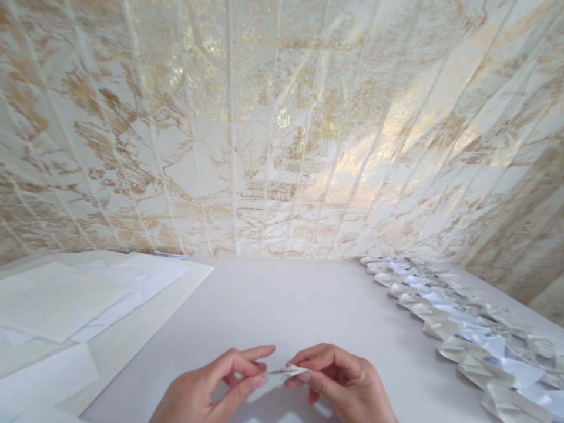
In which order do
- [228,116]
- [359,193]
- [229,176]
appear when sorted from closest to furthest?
[228,116]
[229,176]
[359,193]

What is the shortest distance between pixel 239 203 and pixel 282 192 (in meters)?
0.10

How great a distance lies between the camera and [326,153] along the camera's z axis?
351 millimetres

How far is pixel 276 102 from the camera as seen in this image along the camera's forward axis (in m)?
0.31

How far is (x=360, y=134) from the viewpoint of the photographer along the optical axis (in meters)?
0.33

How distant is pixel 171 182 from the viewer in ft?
1.26

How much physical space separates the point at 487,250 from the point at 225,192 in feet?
2.94

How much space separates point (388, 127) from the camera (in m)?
0.33

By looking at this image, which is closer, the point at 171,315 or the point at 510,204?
the point at 171,315

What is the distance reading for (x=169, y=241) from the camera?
0.48 meters

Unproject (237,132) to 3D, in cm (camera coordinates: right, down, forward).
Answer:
(-7.6, -18.3, 33.4)

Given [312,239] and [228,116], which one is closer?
[228,116]

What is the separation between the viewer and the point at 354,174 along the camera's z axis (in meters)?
0.38

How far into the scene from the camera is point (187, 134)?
1.106ft

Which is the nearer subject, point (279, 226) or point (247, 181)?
point (247, 181)

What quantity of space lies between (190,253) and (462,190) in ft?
2.50

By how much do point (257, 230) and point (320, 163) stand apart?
0.25 m

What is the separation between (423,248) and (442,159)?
376 millimetres

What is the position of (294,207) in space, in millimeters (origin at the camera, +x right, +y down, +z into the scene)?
(31, -11, 424)

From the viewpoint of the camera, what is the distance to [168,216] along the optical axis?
1.406 ft

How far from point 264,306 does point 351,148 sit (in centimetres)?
44.3

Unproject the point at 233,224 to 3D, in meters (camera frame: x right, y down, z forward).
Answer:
(-0.113, 0.041, 0.449)

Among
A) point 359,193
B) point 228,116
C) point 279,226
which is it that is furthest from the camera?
point 279,226
